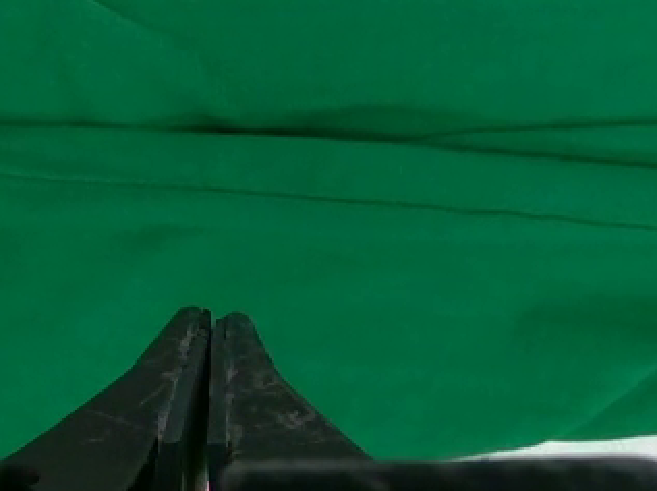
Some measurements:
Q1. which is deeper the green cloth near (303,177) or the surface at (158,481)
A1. The more distant is the green cloth near (303,177).

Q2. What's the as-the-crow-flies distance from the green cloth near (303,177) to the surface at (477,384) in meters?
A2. They're about 0.096 m apart.

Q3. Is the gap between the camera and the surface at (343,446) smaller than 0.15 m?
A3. yes

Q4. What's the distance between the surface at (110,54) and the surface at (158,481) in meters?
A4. 0.161 m

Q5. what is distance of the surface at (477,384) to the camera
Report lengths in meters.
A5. Depth: 0.275 m.

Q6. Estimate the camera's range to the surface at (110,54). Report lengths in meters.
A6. Roughly 0.211 m from the viewpoint.

